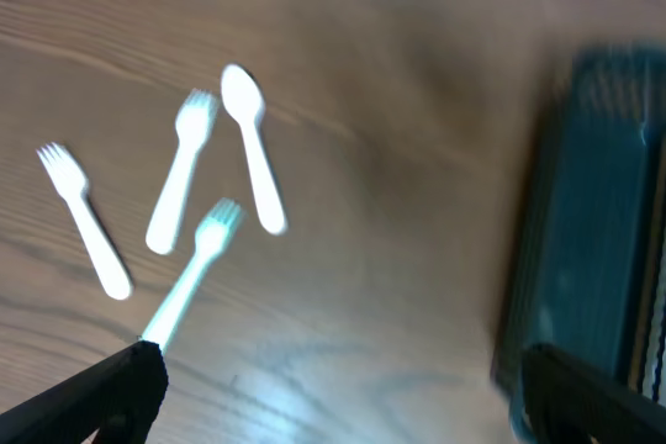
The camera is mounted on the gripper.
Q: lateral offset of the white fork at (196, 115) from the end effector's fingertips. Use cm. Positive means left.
13.7
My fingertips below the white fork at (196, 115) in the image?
yes
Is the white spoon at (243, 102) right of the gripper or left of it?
left
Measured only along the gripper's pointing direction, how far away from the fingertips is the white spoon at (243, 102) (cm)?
32.6
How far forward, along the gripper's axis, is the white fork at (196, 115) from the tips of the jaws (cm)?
32.1
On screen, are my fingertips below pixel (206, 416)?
no
